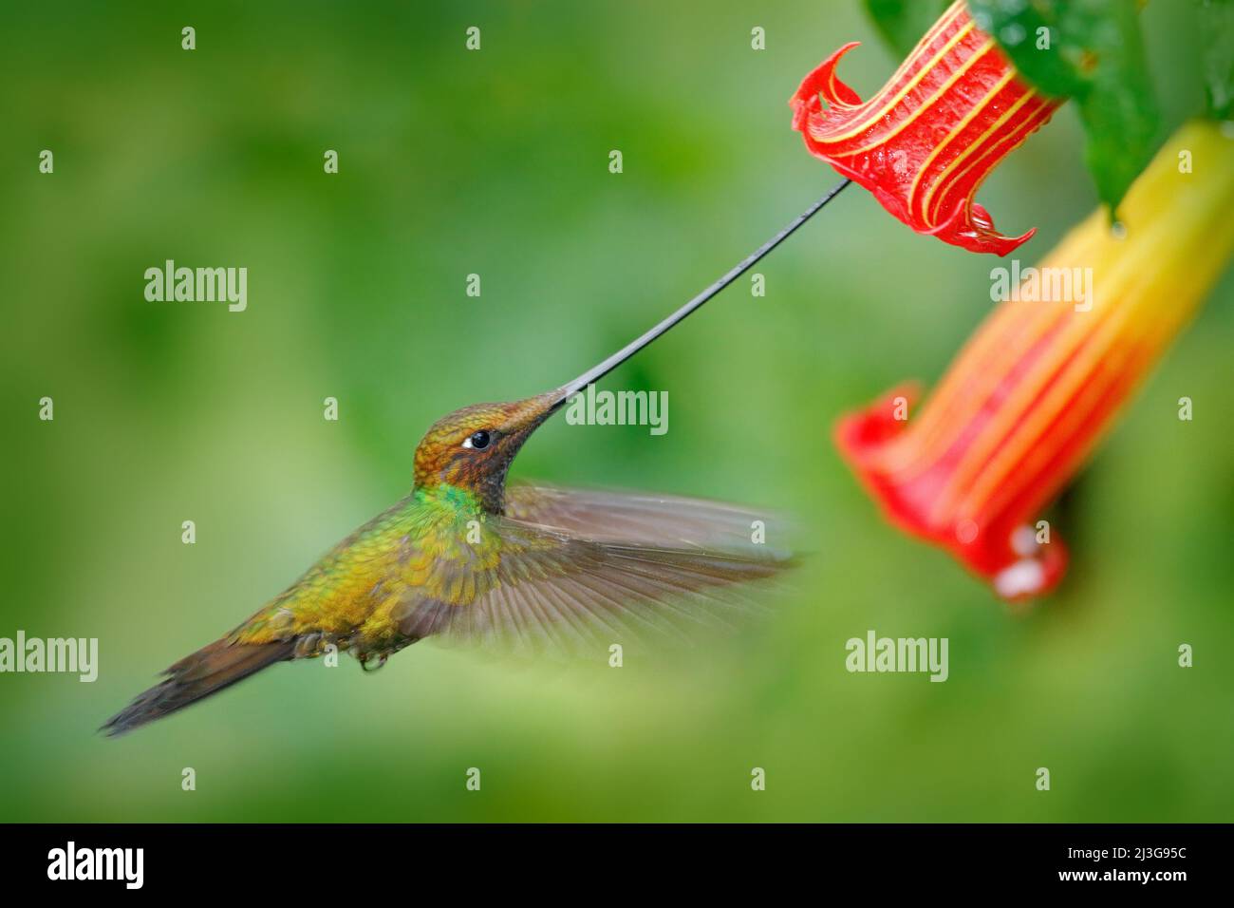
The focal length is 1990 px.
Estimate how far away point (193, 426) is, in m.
0.69
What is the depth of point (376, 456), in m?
0.67
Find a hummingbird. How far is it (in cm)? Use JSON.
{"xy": [501, 558], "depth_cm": 47.5}
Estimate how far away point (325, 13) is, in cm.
67.9
